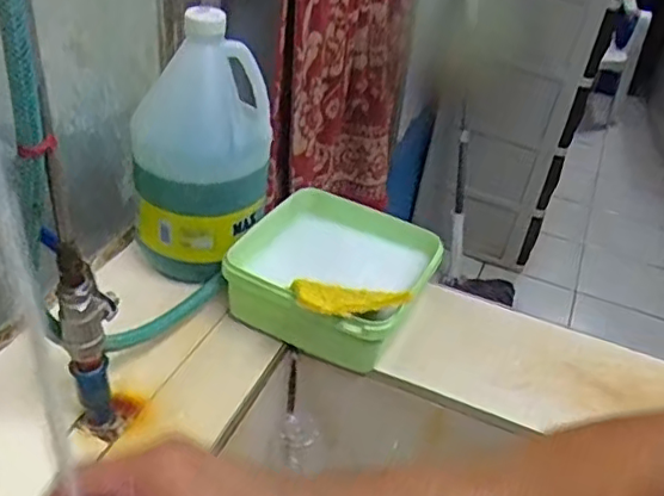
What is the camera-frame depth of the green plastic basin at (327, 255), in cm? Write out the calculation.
Edges: (241, 237), (408, 316)
Physical span across the line of sight ≈ 20.3 cm
Apparent span = √((408 - 241)² + (316 - 237)²) = 185 px
Focal length ≈ 690 px
Depth = focal length × physical span / apparent span = 690 × 20.3 / 185 = 75.7 cm
